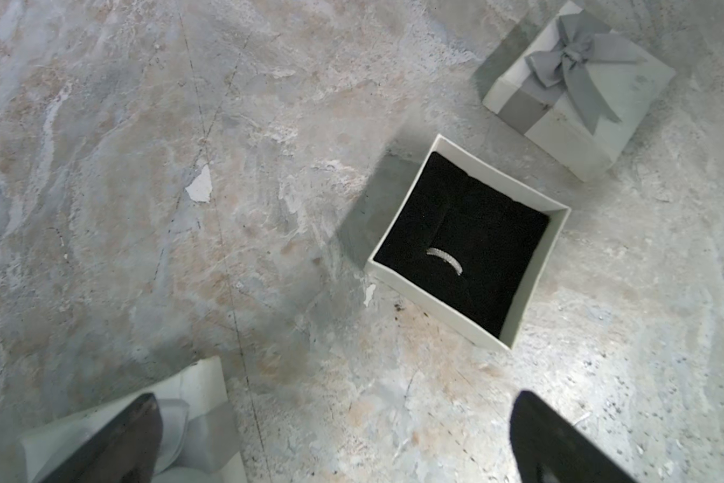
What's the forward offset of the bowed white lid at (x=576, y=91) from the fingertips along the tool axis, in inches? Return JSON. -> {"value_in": 5.6}
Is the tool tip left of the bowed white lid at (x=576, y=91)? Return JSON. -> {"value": true}
